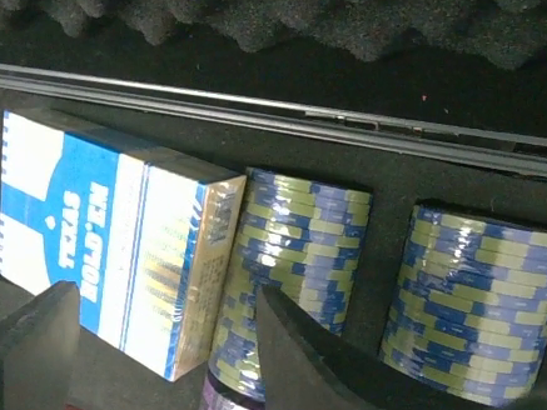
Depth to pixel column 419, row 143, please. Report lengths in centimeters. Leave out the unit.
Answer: 16
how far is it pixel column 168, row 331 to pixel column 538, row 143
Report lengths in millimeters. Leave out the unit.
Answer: 111
